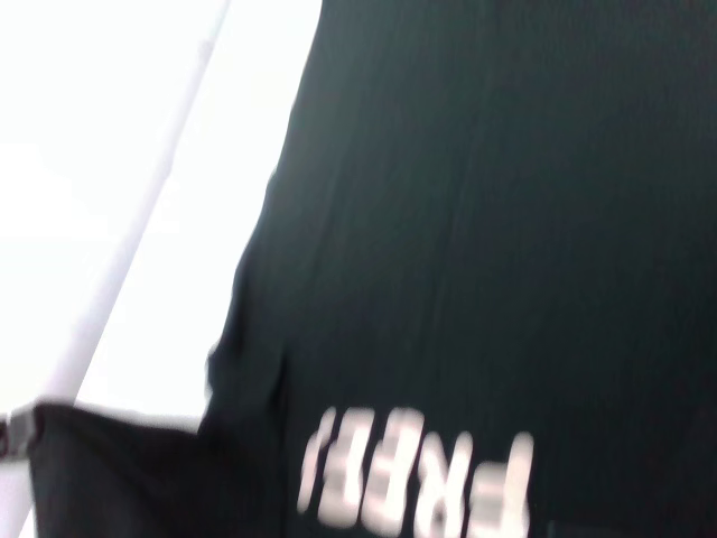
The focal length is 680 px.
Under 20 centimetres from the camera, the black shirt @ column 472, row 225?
nope
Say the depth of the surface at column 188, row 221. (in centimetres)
~76.2 centimetres
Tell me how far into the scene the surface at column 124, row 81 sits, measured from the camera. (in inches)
~35.2 inches
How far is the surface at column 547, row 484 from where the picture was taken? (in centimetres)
~31.8 centimetres
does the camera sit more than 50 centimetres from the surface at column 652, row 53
nope
